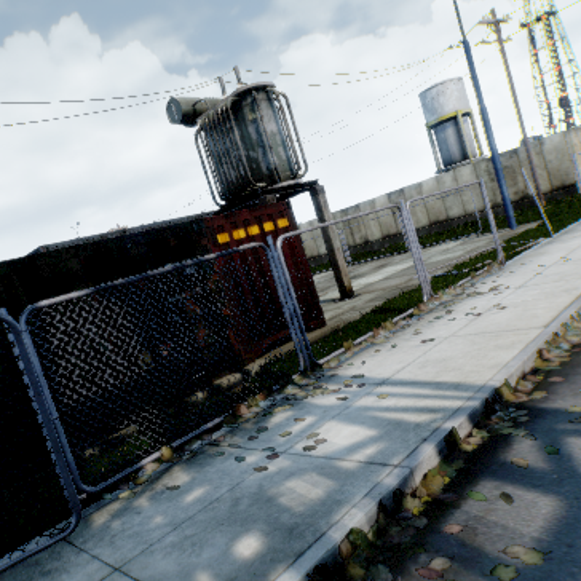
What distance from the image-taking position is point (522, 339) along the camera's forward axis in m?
6.65

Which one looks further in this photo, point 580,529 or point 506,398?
point 506,398

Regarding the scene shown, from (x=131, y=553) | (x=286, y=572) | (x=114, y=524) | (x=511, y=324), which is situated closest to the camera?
(x=286, y=572)

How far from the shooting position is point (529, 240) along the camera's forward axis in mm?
16947

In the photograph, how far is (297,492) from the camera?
4209 millimetres

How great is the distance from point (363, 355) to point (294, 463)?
11.9 feet

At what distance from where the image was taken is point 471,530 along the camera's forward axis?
3449mm

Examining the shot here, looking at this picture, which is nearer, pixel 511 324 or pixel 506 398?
pixel 506 398

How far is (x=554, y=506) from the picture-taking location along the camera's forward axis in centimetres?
347

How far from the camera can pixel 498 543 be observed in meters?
3.26

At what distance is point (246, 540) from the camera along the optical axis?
369 centimetres

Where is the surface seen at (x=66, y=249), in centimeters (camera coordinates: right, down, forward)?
(-353, -62, 781)

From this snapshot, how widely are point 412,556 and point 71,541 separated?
3051 mm

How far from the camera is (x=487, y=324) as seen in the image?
7.84 meters

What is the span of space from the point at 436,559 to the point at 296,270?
858cm

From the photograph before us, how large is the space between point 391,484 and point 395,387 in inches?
91.9

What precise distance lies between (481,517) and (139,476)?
11.4 ft

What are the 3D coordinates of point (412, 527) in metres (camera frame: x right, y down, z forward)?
(0.86, 1.70, 3.65)

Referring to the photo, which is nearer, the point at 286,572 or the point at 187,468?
the point at 286,572

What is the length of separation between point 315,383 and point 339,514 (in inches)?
143

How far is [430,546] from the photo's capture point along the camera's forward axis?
3394 mm

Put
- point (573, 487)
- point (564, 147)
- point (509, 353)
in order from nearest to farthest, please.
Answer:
point (573, 487)
point (509, 353)
point (564, 147)

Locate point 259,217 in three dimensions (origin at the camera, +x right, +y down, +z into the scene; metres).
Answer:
(-0.70, -1.53, 10.96)
